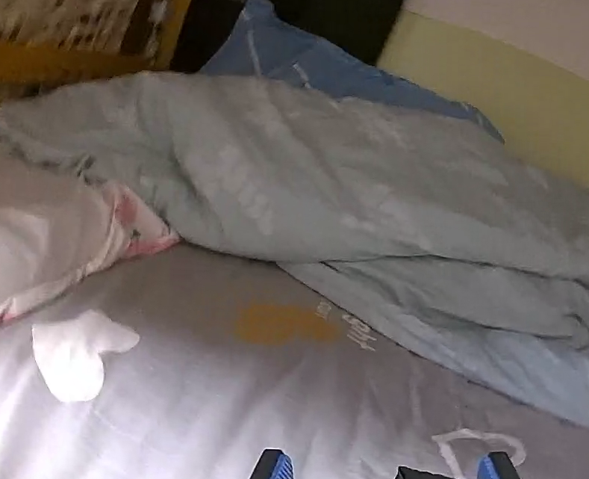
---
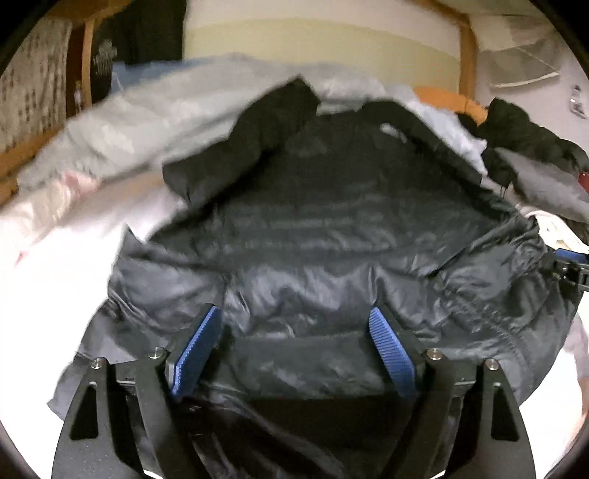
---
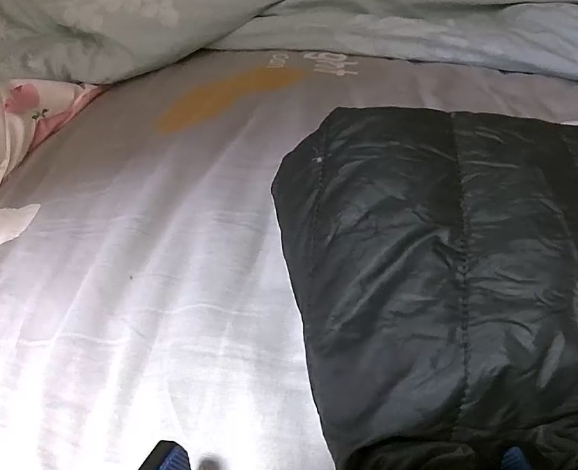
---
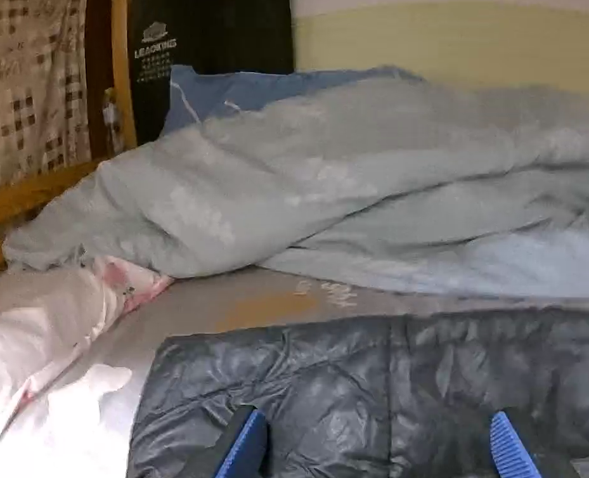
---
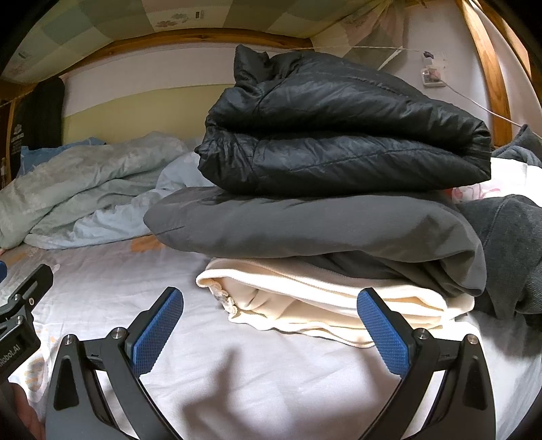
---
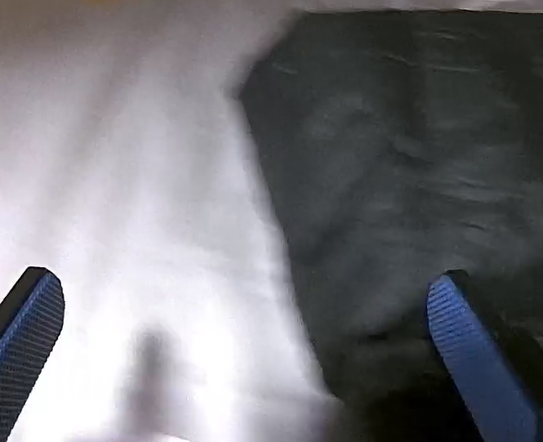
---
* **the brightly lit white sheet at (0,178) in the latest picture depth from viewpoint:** 22.5 cm.
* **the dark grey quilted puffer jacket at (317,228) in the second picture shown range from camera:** 21.7 cm.
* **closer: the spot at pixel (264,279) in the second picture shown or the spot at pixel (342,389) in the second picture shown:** The spot at pixel (342,389) in the second picture shown.
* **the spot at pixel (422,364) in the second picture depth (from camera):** 6.5 cm.
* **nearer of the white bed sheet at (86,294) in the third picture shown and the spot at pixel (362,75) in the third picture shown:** The white bed sheet at (86,294) in the third picture shown.
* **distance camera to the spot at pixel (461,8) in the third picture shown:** 38.2 cm.
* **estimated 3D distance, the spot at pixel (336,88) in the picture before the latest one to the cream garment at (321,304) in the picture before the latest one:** 15.5 cm.
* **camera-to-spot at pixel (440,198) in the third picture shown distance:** 12.2 cm.
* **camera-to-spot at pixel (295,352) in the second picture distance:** 12.7 cm.
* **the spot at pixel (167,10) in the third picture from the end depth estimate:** 97.0 cm.
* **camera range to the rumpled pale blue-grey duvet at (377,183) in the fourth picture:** 56.4 cm.
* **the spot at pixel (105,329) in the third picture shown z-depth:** 17.7 cm.
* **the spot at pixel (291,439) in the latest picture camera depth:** 14.4 cm.
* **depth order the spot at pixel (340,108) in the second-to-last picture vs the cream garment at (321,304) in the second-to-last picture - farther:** The cream garment at (321,304) in the second-to-last picture.
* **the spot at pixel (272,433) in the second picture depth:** 9.0 cm.
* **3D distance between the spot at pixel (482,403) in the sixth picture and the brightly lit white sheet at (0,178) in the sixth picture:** 23.1 cm.
